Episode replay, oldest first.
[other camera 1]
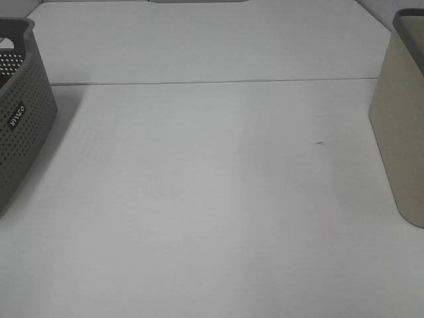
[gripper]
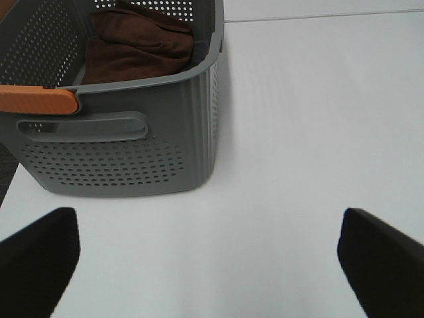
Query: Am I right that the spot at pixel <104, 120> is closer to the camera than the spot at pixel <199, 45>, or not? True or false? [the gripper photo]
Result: true
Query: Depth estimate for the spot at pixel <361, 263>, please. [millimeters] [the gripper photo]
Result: 107 mm
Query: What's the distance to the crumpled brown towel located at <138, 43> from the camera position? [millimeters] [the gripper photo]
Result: 495 mm
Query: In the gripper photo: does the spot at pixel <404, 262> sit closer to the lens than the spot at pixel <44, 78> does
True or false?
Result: true
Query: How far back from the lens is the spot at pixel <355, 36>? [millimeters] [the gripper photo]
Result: 560 mm
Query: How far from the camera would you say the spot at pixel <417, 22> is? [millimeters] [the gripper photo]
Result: 577 mm
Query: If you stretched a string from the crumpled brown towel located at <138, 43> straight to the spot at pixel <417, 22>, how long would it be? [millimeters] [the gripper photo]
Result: 481 mm
